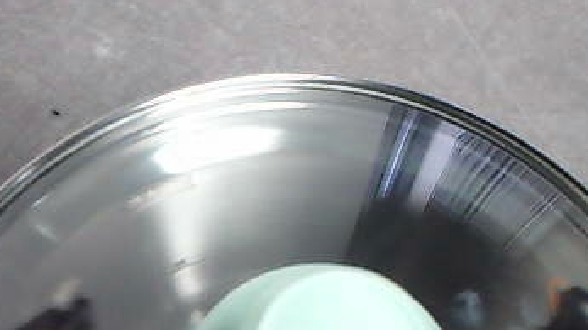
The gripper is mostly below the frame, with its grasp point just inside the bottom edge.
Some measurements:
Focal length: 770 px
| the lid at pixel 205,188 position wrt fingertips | 2.7 cm to the left / 0.2 cm up / 4.4 cm forward. |
